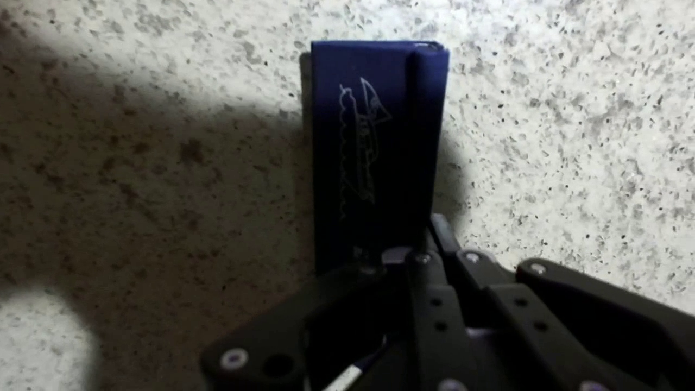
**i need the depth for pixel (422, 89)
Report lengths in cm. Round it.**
about 15 cm

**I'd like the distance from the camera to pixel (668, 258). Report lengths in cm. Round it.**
about 26 cm

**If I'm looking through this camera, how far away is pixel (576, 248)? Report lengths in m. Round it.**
about 0.25 m

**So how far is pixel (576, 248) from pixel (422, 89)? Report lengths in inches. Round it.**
about 7 in

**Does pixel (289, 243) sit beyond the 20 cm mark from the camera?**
yes

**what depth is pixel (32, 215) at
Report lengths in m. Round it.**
about 0.22 m

